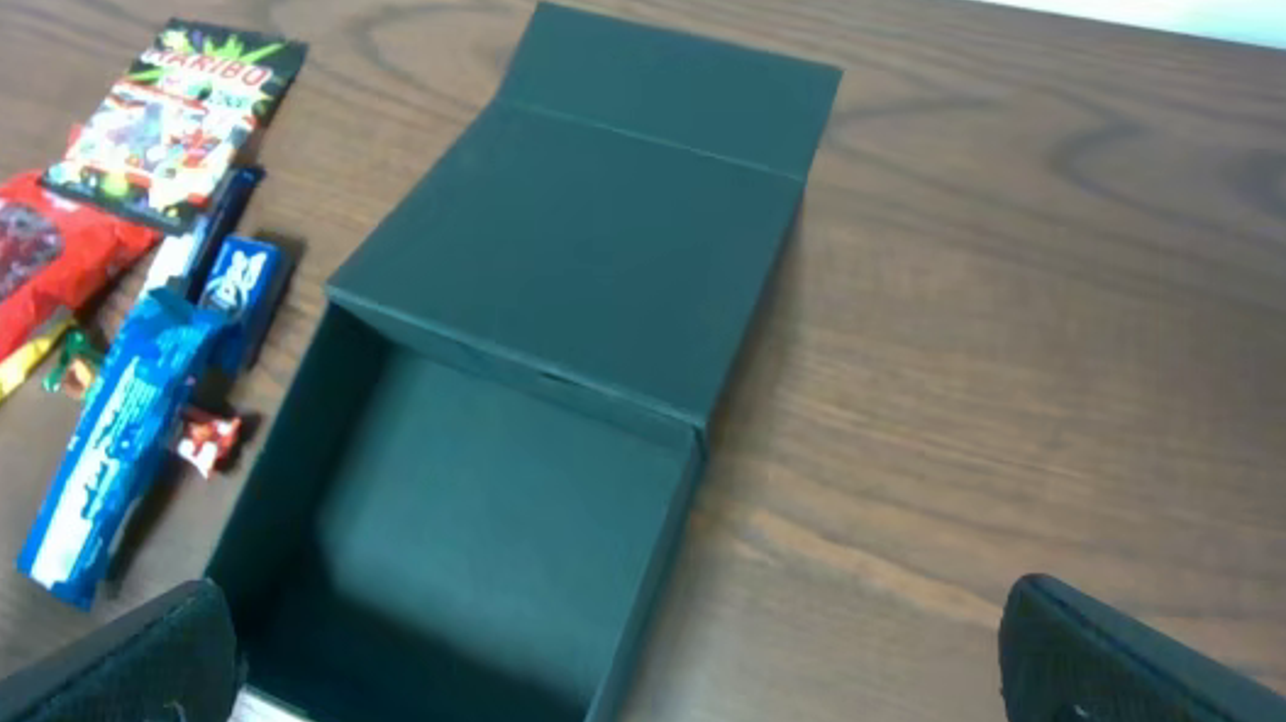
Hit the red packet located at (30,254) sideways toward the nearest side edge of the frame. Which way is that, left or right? Left.
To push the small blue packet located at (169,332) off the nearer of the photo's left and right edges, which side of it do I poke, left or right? Right.
